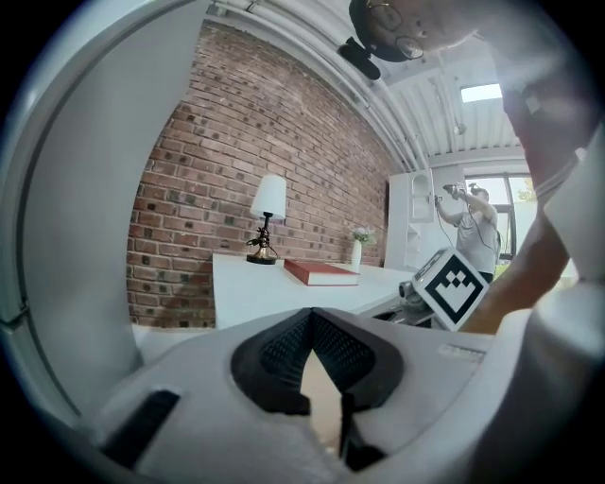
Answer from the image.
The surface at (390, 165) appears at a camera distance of 180.5cm.
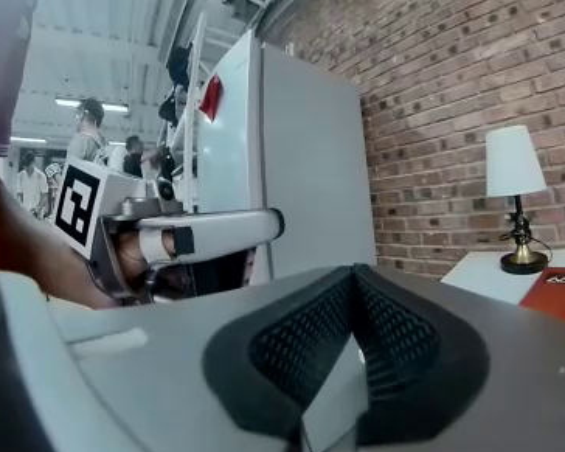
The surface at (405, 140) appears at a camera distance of 79.5cm.
